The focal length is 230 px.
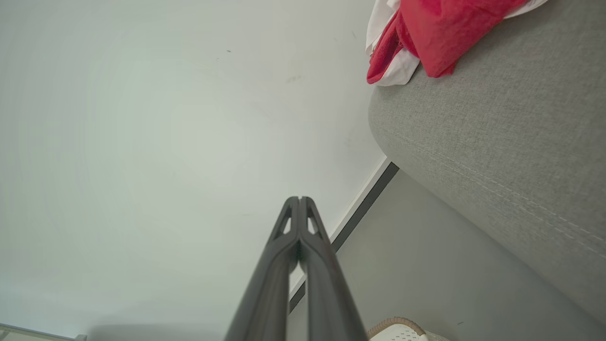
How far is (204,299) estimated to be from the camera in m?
0.903

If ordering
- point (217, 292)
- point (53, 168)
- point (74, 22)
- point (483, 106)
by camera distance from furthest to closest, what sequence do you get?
point (217, 292) → point (53, 168) → point (74, 22) → point (483, 106)

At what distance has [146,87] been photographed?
0.542m

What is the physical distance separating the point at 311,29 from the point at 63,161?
72.4cm

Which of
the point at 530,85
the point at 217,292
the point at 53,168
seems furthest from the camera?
the point at 217,292

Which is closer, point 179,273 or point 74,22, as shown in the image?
point 74,22

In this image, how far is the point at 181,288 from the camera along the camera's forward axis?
33.79 inches

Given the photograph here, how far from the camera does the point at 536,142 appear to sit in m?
0.149

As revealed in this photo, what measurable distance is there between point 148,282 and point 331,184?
74.5 cm

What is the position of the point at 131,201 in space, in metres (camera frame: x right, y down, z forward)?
(-0.498, 0.036, 0.668)

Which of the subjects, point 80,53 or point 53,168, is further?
point 53,168

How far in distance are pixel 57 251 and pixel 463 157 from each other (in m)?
1.075

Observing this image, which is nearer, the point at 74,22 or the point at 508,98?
the point at 508,98

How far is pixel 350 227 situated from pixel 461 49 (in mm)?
698

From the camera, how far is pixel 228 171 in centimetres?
67.5

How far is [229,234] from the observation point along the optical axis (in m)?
0.778

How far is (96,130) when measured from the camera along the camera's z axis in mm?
566

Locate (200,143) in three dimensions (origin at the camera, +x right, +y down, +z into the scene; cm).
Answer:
(-27.4, -12.4, 62.4)

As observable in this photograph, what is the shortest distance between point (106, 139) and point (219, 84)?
1.078 ft

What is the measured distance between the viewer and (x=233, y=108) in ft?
1.954

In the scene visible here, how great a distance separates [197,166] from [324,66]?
0.438 metres

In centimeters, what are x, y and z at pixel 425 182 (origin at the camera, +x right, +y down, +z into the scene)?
(16.3, -0.9, 29.9)

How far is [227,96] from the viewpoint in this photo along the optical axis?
0.581 m
